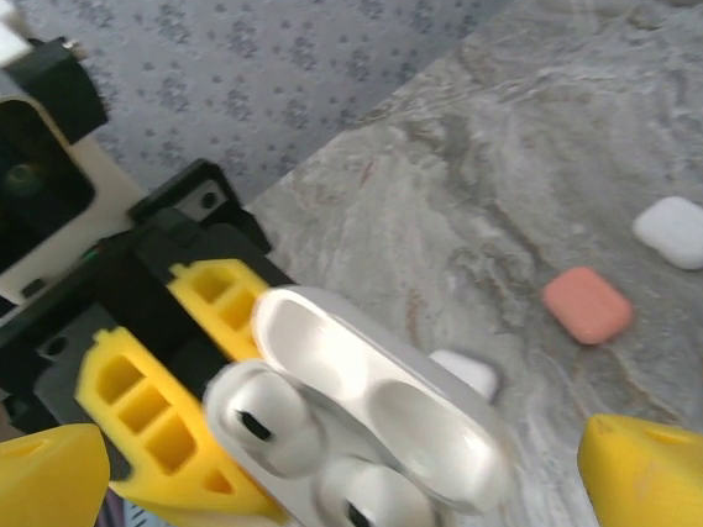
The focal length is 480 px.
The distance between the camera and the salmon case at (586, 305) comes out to 356 millimetres.
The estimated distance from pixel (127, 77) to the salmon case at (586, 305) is 575 millimetres.
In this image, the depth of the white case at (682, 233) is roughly 352 millimetres.
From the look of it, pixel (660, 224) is 364 millimetres from the camera.
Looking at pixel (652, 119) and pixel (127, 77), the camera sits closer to pixel (652, 119).
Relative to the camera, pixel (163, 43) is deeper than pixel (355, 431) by 489 millimetres.
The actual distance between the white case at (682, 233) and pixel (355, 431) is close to 353 millimetres.
